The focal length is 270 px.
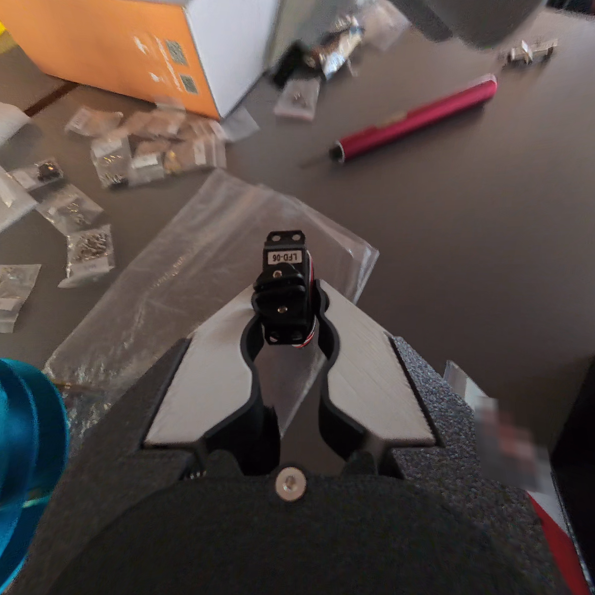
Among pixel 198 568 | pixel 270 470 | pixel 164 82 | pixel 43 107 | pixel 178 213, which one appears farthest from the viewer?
pixel 43 107

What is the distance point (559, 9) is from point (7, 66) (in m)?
2.205

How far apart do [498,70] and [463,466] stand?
40.1 cm

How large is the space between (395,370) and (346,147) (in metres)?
0.225

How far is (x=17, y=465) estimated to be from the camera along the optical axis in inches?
4.30

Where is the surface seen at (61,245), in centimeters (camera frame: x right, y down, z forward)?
(-21.2, -4.6, 24.5)

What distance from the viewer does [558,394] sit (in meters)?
0.166

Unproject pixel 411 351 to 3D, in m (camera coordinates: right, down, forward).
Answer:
(0.037, 0.018, 0.088)

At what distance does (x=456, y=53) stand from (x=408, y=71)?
2.34 inches

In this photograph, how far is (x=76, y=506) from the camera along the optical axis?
50 mm

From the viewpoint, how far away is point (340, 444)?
7.2cm

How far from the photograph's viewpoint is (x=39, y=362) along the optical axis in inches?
7.88

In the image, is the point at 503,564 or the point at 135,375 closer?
the point at 503,564

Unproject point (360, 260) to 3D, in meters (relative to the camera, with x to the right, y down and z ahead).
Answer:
(0.050, -0.028, 0.215)

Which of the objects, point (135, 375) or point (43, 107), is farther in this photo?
point (43, 107)

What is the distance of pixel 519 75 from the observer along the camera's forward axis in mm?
289

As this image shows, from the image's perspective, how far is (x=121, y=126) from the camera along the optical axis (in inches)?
11.72

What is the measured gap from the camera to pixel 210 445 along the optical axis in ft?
0.202

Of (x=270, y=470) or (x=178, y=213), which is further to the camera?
(x=178, y=213)

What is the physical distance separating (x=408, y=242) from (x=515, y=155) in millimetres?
134

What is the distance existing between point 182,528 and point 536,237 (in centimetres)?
27.6

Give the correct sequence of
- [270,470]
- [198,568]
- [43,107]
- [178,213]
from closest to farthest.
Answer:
[198,568] < [270,470] < [178,213] < [43,107]

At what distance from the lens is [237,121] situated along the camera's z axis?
29.5 centimetres
